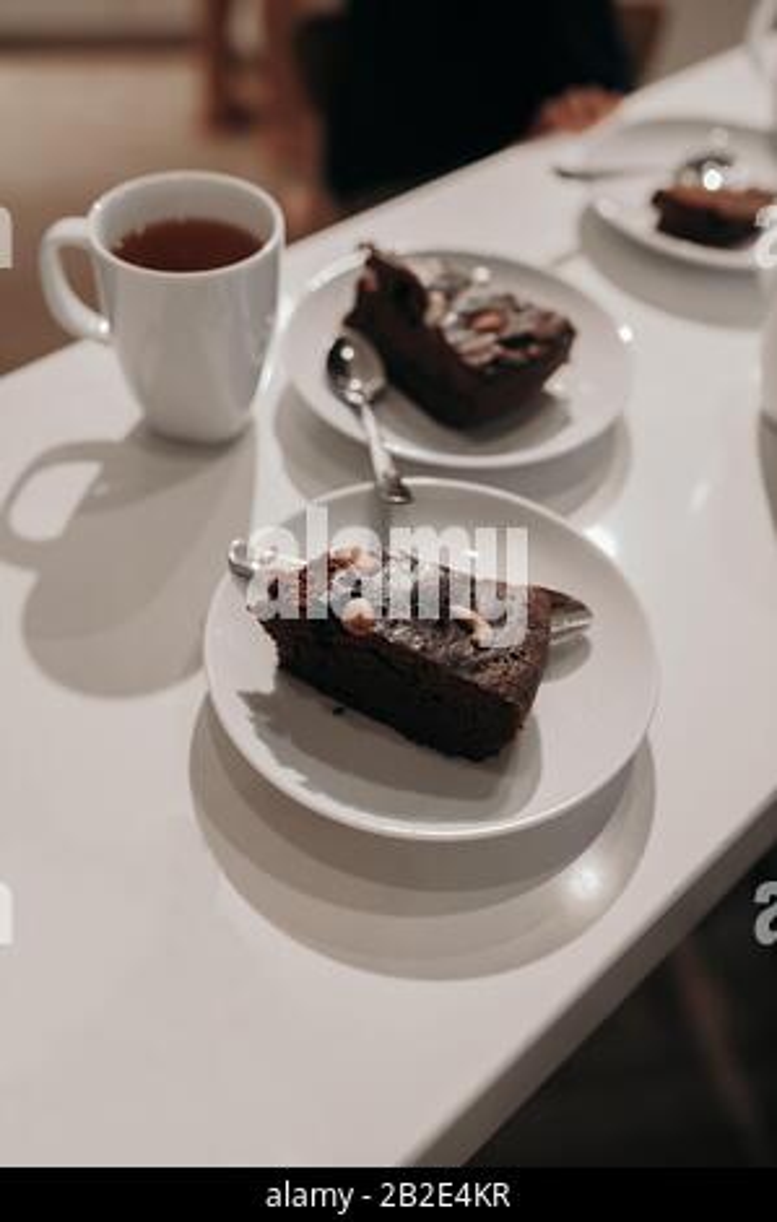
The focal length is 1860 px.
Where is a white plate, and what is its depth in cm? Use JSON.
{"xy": [419, 776], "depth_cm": 69.9}
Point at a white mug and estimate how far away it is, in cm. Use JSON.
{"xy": [178, 310], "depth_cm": 78.0}
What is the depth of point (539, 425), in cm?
86.0
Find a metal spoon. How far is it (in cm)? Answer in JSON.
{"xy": [560, 601], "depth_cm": 73.9}
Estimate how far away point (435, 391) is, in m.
0.856
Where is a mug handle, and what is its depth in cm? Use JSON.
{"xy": [63, 287], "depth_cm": 83.5}
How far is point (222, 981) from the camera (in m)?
0.649
